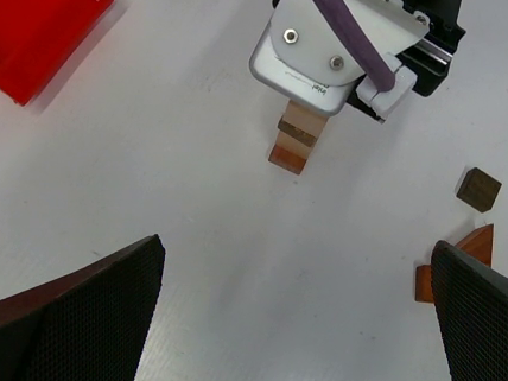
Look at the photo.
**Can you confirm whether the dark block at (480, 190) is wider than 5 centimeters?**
No.

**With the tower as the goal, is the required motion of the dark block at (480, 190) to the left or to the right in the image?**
Left.

